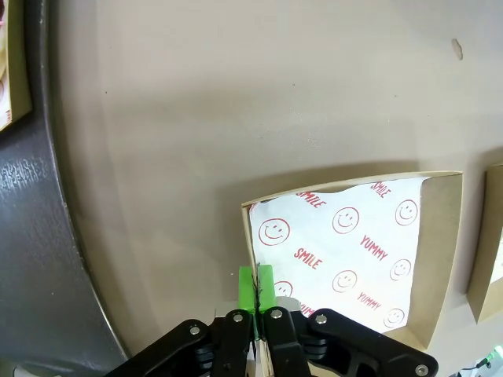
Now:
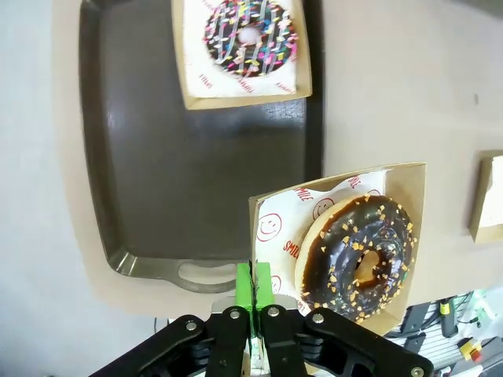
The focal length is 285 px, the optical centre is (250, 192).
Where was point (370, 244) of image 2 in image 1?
out of view
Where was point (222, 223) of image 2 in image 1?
[22, 325]
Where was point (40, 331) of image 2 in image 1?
out of view
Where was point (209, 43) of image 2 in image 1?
out of view
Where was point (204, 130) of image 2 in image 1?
out of view
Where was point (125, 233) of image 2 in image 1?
out of view
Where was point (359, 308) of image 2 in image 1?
out of view
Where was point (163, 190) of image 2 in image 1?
out of view
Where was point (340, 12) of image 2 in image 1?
out of view
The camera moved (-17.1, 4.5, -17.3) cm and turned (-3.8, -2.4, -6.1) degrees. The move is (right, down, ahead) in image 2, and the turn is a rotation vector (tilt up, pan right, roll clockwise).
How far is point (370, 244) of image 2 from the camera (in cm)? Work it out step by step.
In image 1: out of view, so can't triangulate
Depth by eye ≈ 15.7 cm
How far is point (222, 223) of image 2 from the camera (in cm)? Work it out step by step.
In image 1: (22, 325)
Lens distortion: too large to triangulate
Depth by eye ≈ 36.1 cm
